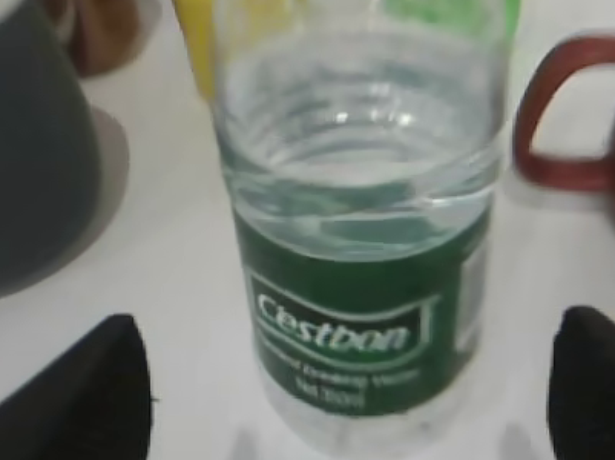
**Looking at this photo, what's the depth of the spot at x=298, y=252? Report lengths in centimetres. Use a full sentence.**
The distance between the lens and the spot at x=298, y=252 is 12.4 centimetres.

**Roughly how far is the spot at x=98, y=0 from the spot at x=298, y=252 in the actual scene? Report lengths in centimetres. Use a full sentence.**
The actual distance between the spot at x=98, y=0 and the spot at x=298, y=252 is close to 22.2 centimetres.

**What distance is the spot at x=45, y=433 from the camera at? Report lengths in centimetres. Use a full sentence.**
The distance between the lens and the spot at x=45, y=433 is 8.7 centimetres.

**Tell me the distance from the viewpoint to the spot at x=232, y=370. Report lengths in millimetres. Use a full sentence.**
From where the picture was taken, the spot at x=232, y=370 is about 202 millimetres away.

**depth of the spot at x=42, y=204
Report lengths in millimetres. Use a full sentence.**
The spot at x=42, y=204 has a depth from the camera of 228 millimetres.

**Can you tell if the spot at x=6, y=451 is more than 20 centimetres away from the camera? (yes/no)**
No

